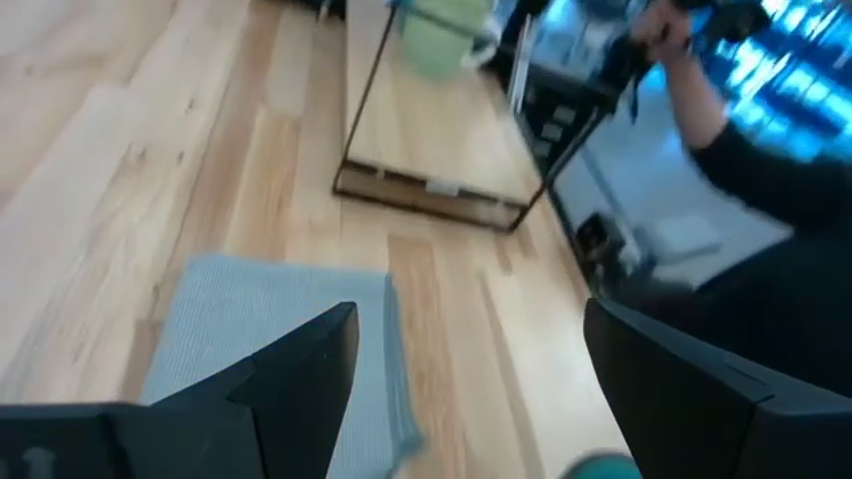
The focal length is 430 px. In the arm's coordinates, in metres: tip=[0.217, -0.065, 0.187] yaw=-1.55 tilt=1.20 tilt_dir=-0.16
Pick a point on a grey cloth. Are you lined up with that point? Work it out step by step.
Grey cloth: at (246, 300)
Where the gripper would land, going straight down: below the image
Error right in the image: about -0.066 m
Error up in the image: about 0.111 m
Image right, in the arm's axes = (cos(yaw), sin(yaw)) = (cos(-1.55), sin(-1.55)) = (0.021, -1.000)
Image up, in the arm's axes = (-sin(yaw), cos(yaw)) = (1.000, 0.021)
Move = error right * image right + error up * image up = -0.066 * (0.021, -1.000) + 0.111 * (1.000, 0.021) = (0.110, 0.068) m
Target = tip + move = (0.217, -0.065) + (0.110, 0.068) = (0.327, 0.003) m
Length of the move = sqrt(0.110^2 + 0.068^2) = 0.129 m
Lined up (within 0.02 m)? 0.129 >= 0.02, so no
